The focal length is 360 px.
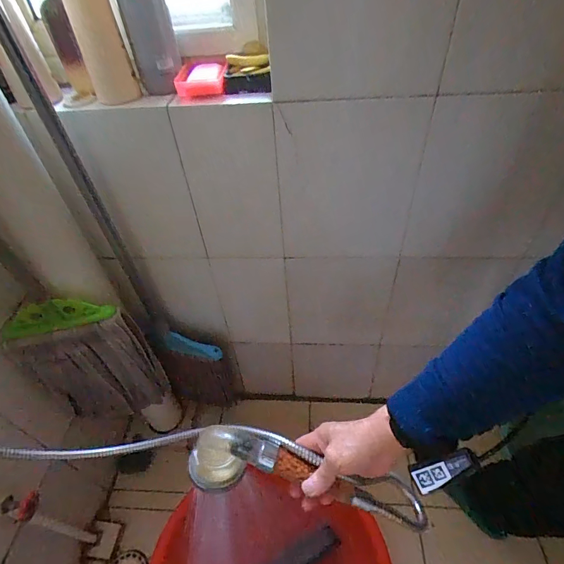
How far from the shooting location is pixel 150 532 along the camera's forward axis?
96.7cm

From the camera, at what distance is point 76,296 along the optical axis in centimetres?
72.1

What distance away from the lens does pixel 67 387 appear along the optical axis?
2.581ft

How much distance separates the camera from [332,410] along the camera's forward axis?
121.5 centimetres

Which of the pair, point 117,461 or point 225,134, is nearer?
point 225,134

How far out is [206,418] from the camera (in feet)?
3.807

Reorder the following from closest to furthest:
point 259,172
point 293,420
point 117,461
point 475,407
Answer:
point 475,407 → point 259,172 → point 117,461 → point 293,420

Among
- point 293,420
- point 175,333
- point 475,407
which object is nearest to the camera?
point 475,407

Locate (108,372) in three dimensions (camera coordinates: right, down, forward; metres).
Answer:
(-0.374, 0.194, 0.783)

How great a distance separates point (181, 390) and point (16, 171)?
744 millimetres

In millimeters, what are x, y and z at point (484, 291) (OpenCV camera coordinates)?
(444, 22, 799)

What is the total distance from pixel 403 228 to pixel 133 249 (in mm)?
553

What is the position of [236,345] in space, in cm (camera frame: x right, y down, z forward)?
(-12.8, 17.7, 101.4)

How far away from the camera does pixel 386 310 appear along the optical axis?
2.951 ft

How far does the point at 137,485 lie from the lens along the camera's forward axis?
103.9 centimetres

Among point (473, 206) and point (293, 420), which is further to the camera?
point (293, 420)

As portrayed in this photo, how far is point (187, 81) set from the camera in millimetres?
557

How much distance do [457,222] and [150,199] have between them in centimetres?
60.8

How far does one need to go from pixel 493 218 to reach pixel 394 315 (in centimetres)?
31.3

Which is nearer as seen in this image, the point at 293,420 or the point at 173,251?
the point at 173,251

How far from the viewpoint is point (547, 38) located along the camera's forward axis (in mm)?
434

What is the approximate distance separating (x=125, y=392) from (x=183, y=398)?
297mm

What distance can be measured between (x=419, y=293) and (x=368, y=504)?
506 mm
